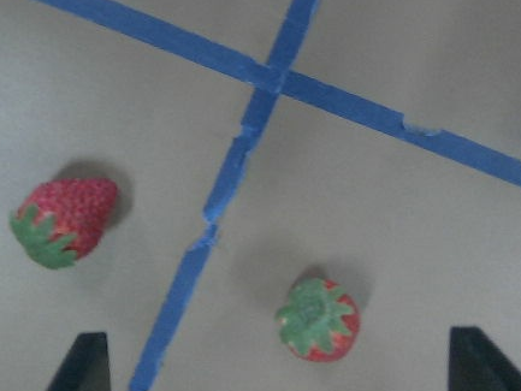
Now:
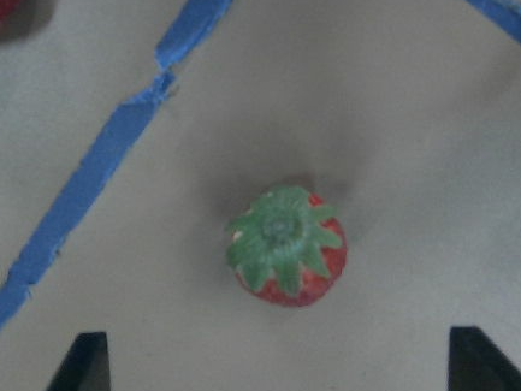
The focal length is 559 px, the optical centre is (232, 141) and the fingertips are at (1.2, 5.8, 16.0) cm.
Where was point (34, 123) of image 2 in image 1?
[131, 277]
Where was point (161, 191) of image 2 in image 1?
[225, 303]
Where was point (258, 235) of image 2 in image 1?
[297, 317]
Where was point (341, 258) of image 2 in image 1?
[355, 320]
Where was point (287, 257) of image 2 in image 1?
[320, 328]
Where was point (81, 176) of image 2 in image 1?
[168, 305]
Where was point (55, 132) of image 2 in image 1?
[146, 280]
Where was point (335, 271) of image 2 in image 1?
[354, 330]
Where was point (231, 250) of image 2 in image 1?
[282, 332]
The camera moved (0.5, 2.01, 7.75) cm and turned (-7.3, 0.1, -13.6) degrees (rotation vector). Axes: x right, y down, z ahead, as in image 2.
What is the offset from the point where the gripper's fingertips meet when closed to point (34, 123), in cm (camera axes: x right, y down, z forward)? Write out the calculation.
In image 1: (131, 277)
Lens distortion: small
With the camera's turn undone = (131, 277) rotated by (7.3, -0.1, 13.6) degrees = (112, 177)
Disparity in x = 112 - 34 = 78 px
Pixels from centre = 112 - 232 = -120 px
Depth = (focal length × move right - pixels from centre × move ahead) / disparity = (559 × 0.5 - (-120) × 7.75) / 78 = (279.5 - (-930)) / 78 = 1209.5 / 78 = 15.5 cm
Right of the camera = (x - centre x) × depth / focal length = (34 - 232) × 15.5 / 559 = -5.5 cm
Down from the camera = (y - centre y) × depth / focal length = (123 - 141) × 15.5 / 559 = -0.5 cm
From the fingertips = (right, down, depth) - fingertips = (-5.5, -0.5, 15.5) - (1.2, 5.8, 16.0) = (-6.7, -6.3, -0.5) cm
Between the fingers? no
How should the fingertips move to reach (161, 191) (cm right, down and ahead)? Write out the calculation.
In image 1: (225, 303)
Lens distortion: small
With the camera's turn undone = (225, 303) rotated by (7.3, -0.1, 13.6) degrees = (196, 223)
Disparity in x = 196 - 161 = 35 px
Pixels from centre = 196 - 232 = -36 px
Depth = (focal length × move right - pixels from centre × move ahead) / disparity = (559 × 0.5 - (-36) × 7.75) / 35 = (279.5 - (-279)) / 35 = 558.5 / 35 = 16.0 cm
Right of the camera = (x - centre x) × depth / focal length = (161 - 232) × 16.0 / 559 = -2.0 cm
Down from the camera = (y - centre y) × depth / focal length = (191 - 141) × 16.0 / 559 = 1.4 cm
From the fingertips = (right, down, depth) - fingertips = (-2.0, 1.4, 16.0) - (1.2, 5.8, 16.0) = (-3.2, -4.4, 0.0) cm
Between the fingers? no
